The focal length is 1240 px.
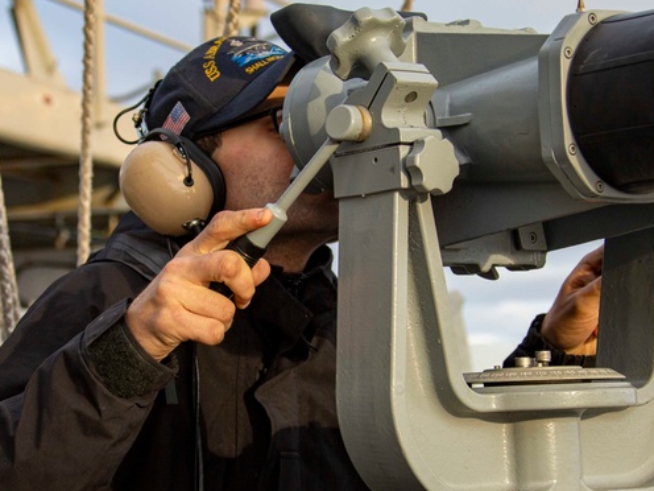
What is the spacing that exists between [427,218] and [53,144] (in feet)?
16.2

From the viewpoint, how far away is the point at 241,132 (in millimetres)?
1854

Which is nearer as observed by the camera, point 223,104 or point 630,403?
point 630,403

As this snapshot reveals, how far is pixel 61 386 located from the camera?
1.45m

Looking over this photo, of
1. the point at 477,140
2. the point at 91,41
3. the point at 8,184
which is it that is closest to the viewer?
the point at 477,140

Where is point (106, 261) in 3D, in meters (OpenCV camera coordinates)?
(-0.33, 0.02, 1.82)

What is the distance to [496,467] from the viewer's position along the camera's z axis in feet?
4.36

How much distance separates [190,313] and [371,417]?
258 millimetres

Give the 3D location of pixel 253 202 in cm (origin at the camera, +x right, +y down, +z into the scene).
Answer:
(-11, -6, 184)

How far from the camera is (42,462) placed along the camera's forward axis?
4.72ft

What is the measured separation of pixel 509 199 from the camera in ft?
4.41

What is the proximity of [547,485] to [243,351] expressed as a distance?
61 centimetres

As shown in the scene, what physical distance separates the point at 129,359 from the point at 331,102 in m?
0.38

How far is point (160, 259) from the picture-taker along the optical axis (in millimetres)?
1826

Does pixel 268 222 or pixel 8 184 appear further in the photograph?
pixel 8 184

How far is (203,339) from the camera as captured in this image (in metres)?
1.40

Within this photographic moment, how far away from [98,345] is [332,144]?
37 cm

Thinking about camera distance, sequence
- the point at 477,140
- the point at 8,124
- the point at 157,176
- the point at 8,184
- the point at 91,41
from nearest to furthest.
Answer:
the point at 477,140
the point at 157,176
the point at 91,41
the point at 8,124
the point at 8,184

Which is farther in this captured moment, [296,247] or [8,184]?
[8,184]

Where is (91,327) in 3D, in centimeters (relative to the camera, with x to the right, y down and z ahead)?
(-28, 10, 147)

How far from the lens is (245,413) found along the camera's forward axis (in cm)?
178

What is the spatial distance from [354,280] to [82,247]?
4.99 ft

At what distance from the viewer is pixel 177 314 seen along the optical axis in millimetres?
1387
